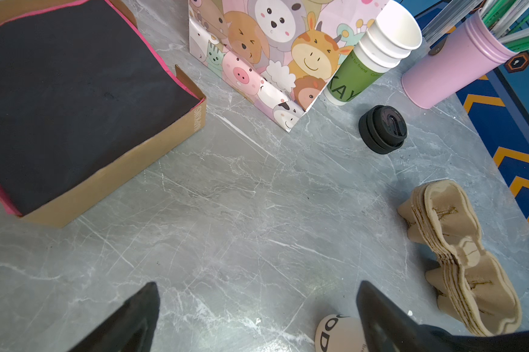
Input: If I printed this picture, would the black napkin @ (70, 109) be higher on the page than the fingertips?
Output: Yes.
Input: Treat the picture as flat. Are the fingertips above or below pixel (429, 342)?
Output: The fingertips appear above pixel (429, 342) in the picture.
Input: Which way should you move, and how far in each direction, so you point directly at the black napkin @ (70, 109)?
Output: 20.3 cm to the left and 5.1 cm up, roughly.
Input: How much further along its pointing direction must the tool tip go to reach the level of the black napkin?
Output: Something like 16.3 cm.
